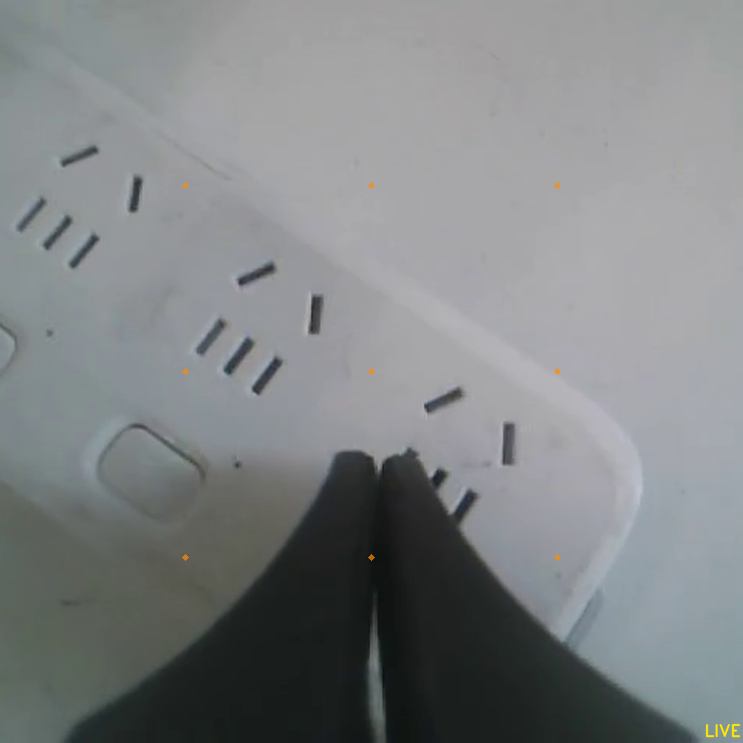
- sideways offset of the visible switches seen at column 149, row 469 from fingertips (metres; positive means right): -0.046
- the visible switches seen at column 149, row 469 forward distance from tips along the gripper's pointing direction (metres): 0.032
